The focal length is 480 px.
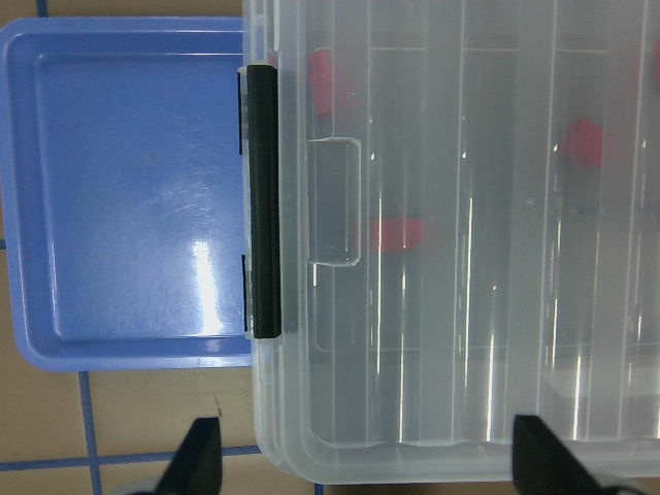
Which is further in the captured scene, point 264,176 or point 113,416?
point 113,416

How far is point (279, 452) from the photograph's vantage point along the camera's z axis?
0.329 meters

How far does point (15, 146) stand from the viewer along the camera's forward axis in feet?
1.476

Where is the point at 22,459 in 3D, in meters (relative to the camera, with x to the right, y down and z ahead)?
(-0.331, 0.226, 0.503)

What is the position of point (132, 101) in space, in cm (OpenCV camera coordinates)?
(-19.9, -14.3, 46.9)

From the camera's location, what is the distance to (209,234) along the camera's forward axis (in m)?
0.486

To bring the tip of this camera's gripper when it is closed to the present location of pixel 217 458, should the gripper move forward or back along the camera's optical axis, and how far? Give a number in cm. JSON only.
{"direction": "back", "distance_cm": 2.0}

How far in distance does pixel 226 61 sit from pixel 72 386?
369 millimetres

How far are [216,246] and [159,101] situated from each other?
0.503ft

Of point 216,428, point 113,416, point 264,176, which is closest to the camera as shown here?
point 216,428

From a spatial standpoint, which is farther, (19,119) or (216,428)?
(19,119)

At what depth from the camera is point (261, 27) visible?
30.7 cm

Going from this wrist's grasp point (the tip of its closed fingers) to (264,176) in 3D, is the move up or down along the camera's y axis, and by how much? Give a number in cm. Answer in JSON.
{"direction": "up", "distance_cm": 10.4}

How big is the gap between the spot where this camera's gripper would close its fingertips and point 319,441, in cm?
19.4

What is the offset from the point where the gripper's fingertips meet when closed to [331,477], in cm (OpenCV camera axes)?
(-1.4, 10.0, 16.6)

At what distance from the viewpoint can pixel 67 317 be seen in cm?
48.8

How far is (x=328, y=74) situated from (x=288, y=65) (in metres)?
0.028

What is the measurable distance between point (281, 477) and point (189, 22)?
1.545 ft

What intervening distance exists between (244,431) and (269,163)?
1.065 feet

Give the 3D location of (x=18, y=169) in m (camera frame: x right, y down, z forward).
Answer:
(-0.300, -0.074, 0.451)

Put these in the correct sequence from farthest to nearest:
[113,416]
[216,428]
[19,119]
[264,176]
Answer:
[113,416] > [19,119] > [264,176] > [216,428]

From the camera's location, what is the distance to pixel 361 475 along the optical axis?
12.95 inches

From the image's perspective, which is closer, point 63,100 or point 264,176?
point 264,176

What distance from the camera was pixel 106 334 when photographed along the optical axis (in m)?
0.492

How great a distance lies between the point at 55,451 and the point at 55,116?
1.142ft

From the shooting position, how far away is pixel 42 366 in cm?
46.6

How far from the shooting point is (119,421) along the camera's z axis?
0.503 meters
